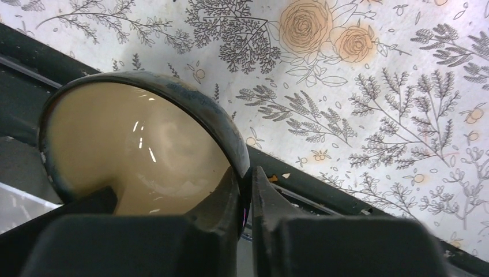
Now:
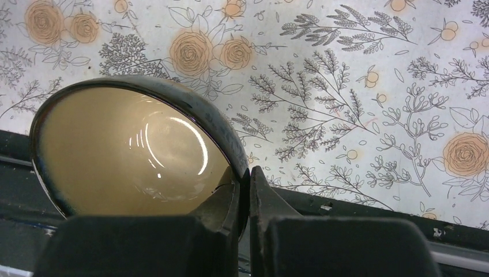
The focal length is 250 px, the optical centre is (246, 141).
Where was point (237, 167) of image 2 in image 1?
on the gripper
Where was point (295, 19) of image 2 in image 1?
[435, 27]
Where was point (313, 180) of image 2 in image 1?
[373, 190]
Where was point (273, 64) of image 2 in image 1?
[388, 69]
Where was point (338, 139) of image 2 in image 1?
[413, 161]
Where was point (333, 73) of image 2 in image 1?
[442, 97]
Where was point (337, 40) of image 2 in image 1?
[464, 65]
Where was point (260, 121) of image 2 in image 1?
[349, 123]
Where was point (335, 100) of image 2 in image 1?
[429, 125]
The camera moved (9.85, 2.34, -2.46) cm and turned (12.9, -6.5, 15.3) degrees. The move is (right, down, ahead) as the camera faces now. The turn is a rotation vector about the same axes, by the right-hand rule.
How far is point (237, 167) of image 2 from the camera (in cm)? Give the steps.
In image 1: it moves with the camera, so can't triangulate
Estimated depth ≈ 11.4 cm
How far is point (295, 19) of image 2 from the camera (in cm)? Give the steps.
In image 1: (435, 27)
Lens distortion: small
Corrected for the turn = (435, 27) rotated by (-12.9, 6.5, -15.3) degrees = (431, 35)
Parallax in x = 431 − 295 = 136 px
Pixels from centre = 431 − 246 = 185 px
Depth = (focal length × move right − pixels from centre × move ahead) ÷ parallax = (250 × 9.85 − 185 × (-2.46)) ÷ 136 = (2462.5 − (-455.1)) ÷ 136 = 2917.6 ÷ 136 = 21.5 cm
